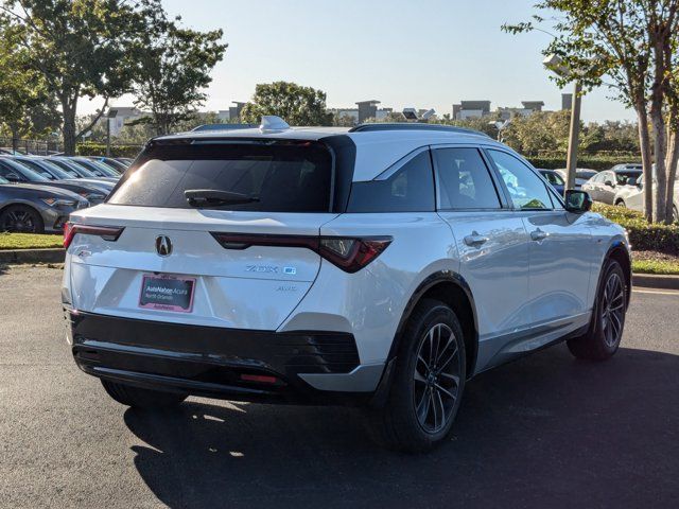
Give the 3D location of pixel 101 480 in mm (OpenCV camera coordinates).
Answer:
(-1151, 1095, 4078)

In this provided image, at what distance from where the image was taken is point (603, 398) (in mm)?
5797

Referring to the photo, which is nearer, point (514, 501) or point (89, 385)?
point (514, 501)

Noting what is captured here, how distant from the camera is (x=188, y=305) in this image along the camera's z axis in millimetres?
4074

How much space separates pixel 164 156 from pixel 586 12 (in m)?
12.5

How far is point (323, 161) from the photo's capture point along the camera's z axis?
4.26m

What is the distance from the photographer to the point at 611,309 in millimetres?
7086

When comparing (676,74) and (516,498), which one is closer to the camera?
(516,498)

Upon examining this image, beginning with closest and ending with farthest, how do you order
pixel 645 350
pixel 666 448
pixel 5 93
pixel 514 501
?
pixel 514 501
pixel 666 448
pixel 645 350
pixel 5 93

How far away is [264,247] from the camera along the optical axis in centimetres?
396

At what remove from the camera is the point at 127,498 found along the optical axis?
3.87 metres

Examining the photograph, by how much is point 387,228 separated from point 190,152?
122 centimetres

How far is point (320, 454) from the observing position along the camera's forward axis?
4.53 m

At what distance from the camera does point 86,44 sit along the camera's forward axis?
40.6 m

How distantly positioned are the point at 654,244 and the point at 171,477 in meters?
11.8

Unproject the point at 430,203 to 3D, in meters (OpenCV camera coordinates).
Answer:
(0.51, -0.29, 4.79)

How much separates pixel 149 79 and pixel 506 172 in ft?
138

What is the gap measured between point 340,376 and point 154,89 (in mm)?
44020

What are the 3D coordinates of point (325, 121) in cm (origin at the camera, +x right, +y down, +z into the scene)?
(-104, -970, 6147)

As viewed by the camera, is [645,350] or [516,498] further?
[645,350]

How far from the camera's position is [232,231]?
13.1ft

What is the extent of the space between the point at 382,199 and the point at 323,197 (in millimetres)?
381

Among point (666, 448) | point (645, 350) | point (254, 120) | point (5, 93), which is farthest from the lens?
point (254, 120)
